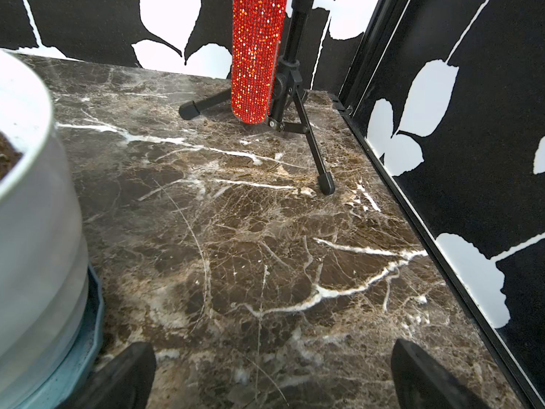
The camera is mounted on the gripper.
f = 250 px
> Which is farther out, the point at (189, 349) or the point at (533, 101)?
point at (533, 101)
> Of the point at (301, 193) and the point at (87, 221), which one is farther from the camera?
point at (301, 193)
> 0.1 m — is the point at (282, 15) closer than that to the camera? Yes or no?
no
